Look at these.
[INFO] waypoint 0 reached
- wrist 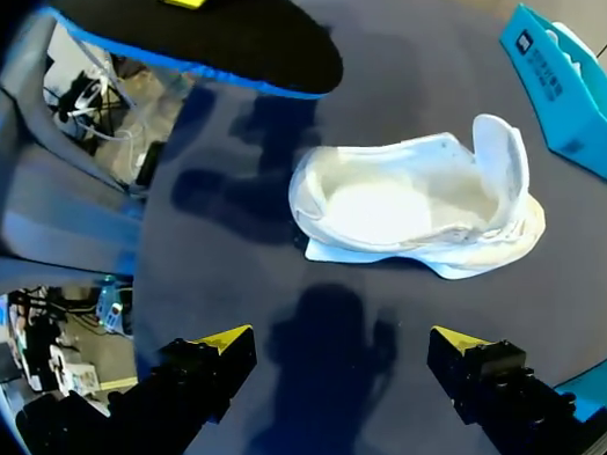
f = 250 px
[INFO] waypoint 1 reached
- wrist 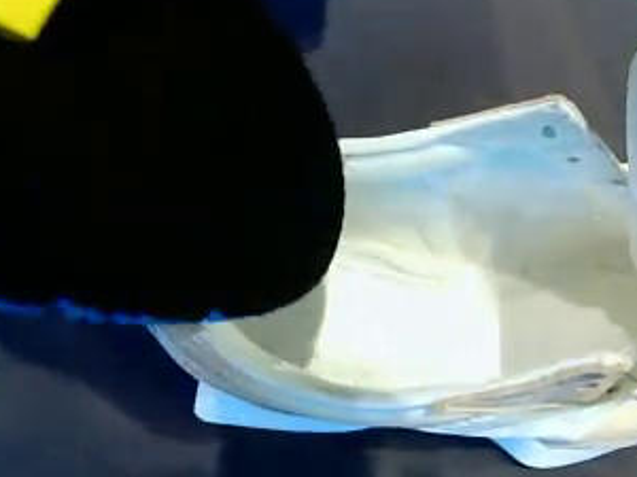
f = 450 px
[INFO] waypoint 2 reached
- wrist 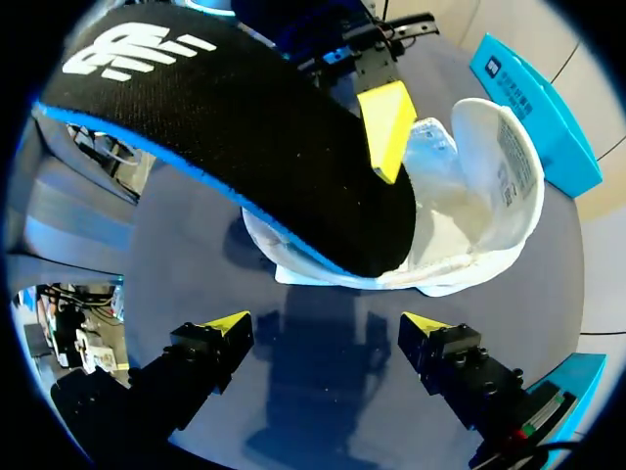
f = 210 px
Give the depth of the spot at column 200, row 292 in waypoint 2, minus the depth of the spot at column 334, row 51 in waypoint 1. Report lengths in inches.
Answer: -3.4
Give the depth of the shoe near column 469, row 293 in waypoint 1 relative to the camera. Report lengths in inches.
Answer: 7.0
